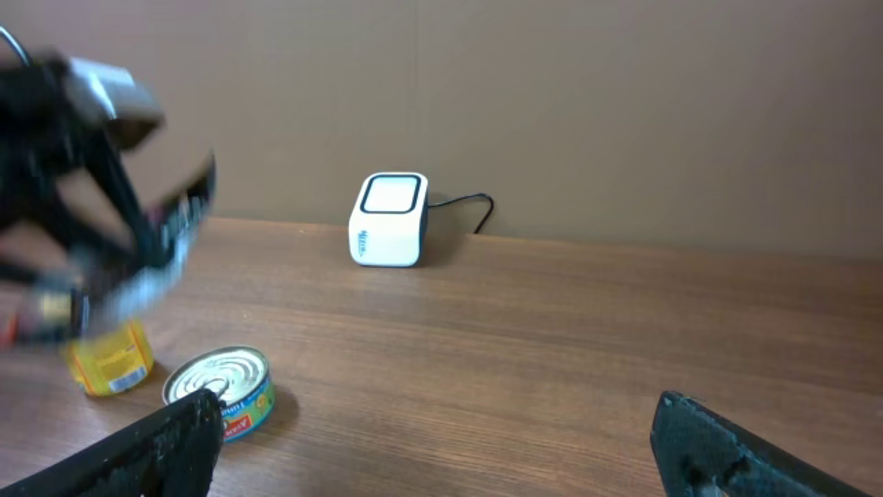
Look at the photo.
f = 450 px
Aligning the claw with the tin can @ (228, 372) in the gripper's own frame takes 163 millimeters to the left and 160 millimeters down.
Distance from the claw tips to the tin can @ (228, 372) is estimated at 303 millimeters.
